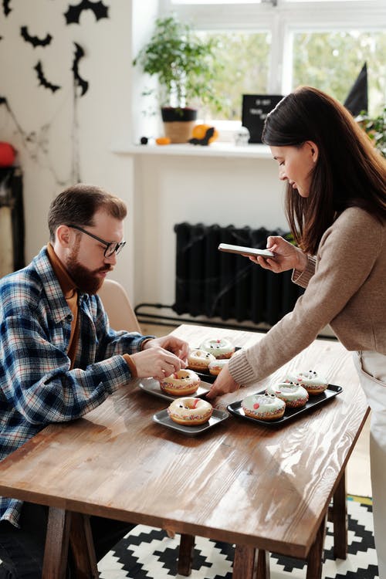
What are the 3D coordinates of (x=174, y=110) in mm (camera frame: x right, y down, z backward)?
(-106, -1046, -4043)

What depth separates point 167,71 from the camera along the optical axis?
12.9ft

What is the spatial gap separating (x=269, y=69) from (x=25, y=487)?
10.9 feet

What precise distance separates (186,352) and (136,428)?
404 mm

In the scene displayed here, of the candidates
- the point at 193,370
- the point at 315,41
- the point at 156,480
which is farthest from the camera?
the point at 315,41

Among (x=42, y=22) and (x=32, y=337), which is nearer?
(x=32, y=337)

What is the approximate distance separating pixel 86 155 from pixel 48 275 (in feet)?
8.72

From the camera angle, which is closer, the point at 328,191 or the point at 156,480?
the point at 156,480

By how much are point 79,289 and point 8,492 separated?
63 cm

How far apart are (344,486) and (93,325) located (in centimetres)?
88

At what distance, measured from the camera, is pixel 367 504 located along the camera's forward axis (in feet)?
7.96

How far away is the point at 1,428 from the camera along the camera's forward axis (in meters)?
1.59

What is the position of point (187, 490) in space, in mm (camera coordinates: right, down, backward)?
(-9, 365, -1261)

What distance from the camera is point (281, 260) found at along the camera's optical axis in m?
1.94

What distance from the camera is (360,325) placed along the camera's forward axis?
60.4 inches

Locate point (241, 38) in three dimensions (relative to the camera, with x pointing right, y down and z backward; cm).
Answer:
(28, -148, -409)

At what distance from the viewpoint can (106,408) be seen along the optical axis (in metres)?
1.61

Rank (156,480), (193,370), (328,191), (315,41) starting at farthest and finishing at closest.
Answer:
(315,41), (193,370), (328,191), (156,480)

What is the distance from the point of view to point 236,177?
408cm

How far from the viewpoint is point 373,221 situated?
1.48 meters

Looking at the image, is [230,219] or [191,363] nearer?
[191,363]

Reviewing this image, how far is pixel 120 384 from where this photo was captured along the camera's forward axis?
1.61m

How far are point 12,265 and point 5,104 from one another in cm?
100
